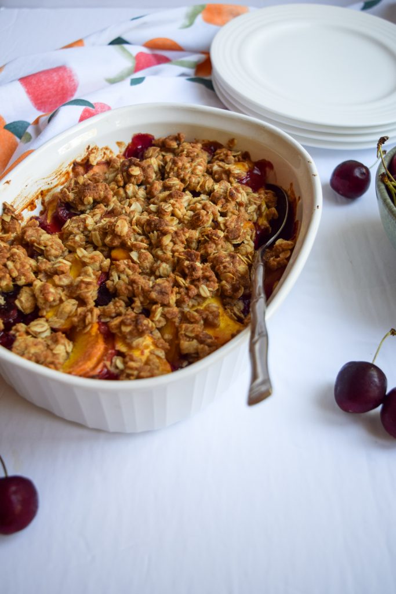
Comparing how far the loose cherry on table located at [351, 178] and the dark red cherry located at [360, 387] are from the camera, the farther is the loose cherry on table.
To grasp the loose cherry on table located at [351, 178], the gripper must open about 2.5 cm.
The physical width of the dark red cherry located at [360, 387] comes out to 2.5 cm.
